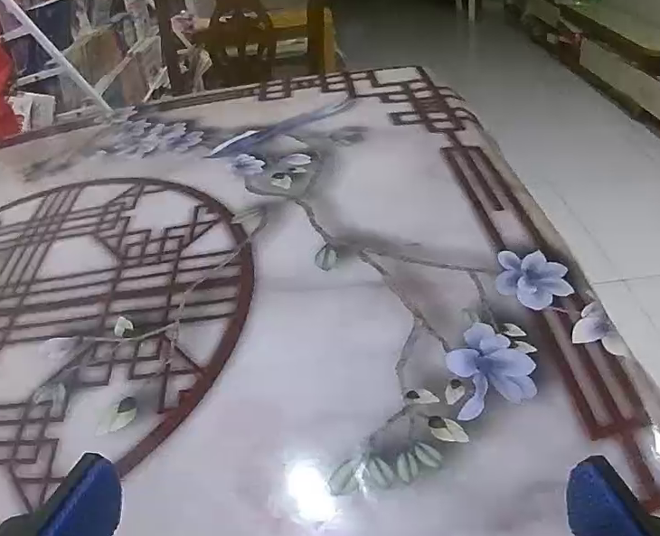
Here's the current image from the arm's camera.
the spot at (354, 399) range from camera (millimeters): 305
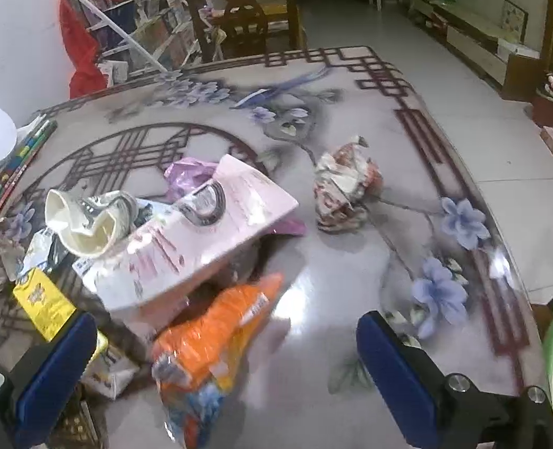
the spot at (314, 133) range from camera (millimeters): 410
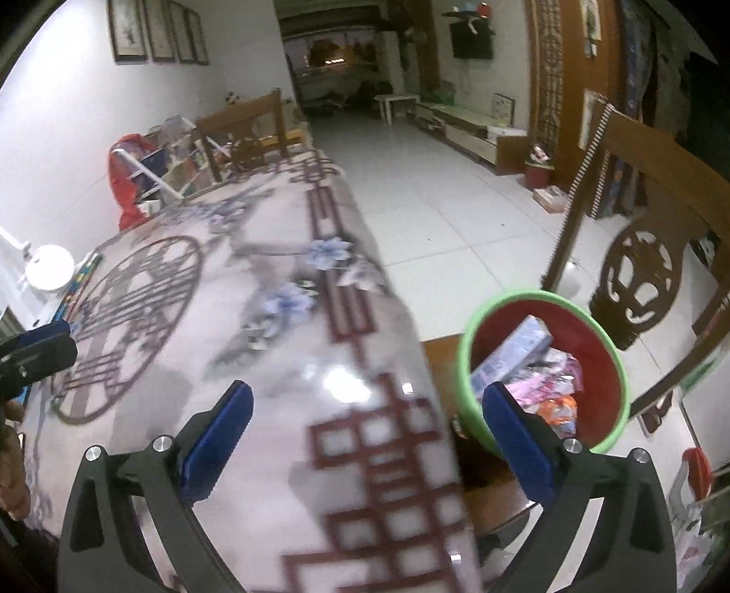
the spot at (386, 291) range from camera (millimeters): 305
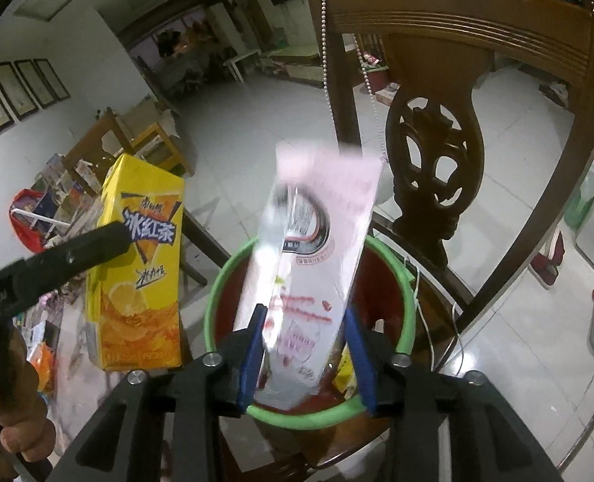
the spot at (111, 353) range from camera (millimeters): 101
